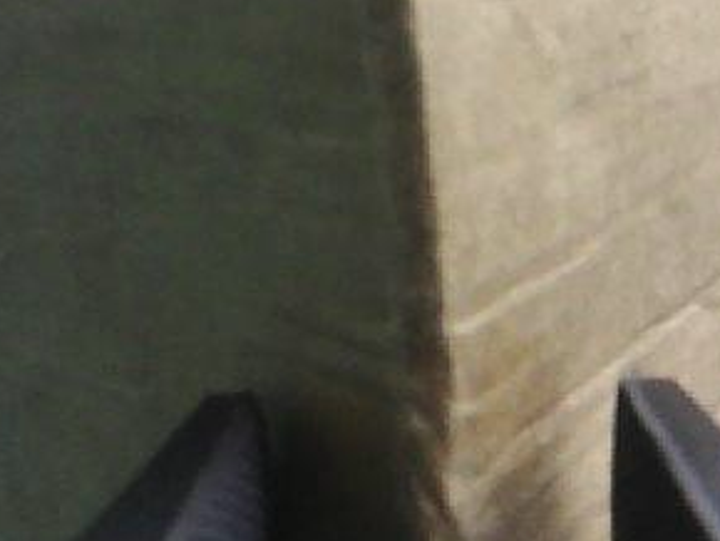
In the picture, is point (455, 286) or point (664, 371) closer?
point (455, 286)

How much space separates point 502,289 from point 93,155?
4.6 centimetres

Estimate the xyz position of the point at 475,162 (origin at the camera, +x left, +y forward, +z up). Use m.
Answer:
(-0.010, 0.106, 0.009)

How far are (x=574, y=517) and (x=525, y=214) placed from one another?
0.038 metres

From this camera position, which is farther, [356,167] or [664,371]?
[664,371]

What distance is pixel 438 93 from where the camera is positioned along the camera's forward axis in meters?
0.100

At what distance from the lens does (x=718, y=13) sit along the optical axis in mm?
143

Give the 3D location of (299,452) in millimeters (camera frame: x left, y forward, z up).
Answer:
(6, 123, -18)

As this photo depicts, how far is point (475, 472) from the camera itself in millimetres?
116

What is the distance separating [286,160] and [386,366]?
0.020m

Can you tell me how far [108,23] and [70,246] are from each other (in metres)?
0.031

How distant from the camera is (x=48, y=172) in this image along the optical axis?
0.450 ft

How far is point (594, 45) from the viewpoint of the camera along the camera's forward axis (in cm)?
12.0

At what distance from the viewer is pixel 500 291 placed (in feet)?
0.372

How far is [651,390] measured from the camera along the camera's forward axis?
112 millimetres

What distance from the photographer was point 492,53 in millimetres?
106

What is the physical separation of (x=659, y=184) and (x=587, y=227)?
0.017 m

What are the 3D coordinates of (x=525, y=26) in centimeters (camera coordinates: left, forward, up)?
(-1.5, 10.9, 2.2)

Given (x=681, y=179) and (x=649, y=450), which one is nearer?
(x=649, y=450)

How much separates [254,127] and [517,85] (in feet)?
0.079

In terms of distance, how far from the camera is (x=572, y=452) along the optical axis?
0.132 meters
